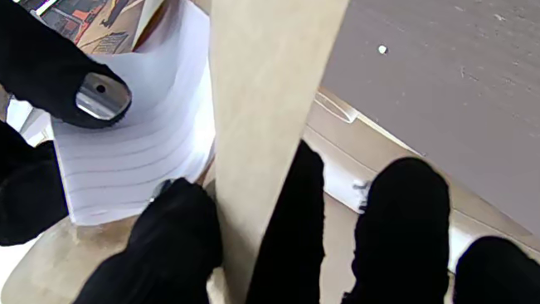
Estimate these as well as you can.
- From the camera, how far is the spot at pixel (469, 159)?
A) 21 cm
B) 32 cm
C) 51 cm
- C
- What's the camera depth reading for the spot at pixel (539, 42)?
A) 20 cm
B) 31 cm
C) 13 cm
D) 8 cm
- B
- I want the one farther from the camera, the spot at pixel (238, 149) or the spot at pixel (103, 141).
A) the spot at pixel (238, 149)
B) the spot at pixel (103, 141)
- B
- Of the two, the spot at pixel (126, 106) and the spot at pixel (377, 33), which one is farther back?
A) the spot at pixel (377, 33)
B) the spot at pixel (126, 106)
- A
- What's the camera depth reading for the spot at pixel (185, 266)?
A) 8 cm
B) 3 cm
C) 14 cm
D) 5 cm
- A
